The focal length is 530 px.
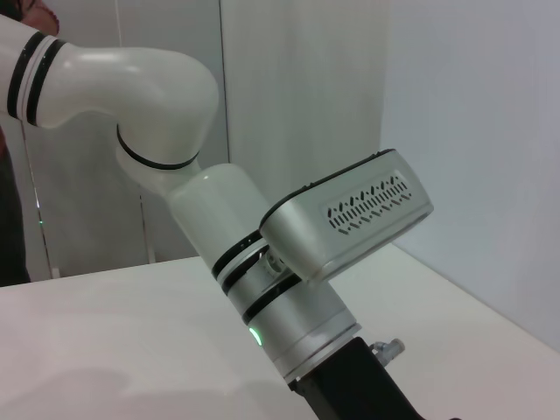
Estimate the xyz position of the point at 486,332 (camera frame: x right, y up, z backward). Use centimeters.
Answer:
(22.4, -13.6, -59.9)

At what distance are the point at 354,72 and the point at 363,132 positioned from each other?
0.129 m

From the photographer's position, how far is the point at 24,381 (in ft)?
1.686

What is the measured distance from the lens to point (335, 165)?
49.33 inches

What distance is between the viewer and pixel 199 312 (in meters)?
0.631

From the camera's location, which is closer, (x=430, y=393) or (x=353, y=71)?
(x=430, y=393)

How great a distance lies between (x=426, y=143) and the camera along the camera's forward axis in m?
0.720

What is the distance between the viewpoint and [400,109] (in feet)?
2.503

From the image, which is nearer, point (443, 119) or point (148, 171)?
point (148, 171)

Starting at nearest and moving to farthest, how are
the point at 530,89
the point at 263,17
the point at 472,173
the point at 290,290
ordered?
the point at 290,290
the point at 530,89
the point at 472,173
the point at 263,17

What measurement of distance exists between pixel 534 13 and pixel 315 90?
0.781 m

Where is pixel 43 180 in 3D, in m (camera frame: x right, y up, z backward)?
(-0.794, 0.102, -1.753)

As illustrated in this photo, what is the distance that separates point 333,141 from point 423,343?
0.734 m

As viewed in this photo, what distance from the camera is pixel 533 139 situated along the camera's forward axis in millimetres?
558

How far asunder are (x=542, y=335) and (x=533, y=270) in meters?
0.071

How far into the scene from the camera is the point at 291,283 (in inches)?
13.02

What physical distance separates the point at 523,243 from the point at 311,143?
0.814 metres

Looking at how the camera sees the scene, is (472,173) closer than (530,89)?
No

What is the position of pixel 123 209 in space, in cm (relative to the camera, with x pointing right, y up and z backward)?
(-57.0, 0.8, -187.5)

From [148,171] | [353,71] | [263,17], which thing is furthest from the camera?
[263,17]

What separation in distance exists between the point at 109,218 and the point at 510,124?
1.554 meters

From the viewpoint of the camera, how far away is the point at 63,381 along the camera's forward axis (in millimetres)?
514

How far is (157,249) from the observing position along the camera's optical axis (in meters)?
1.980
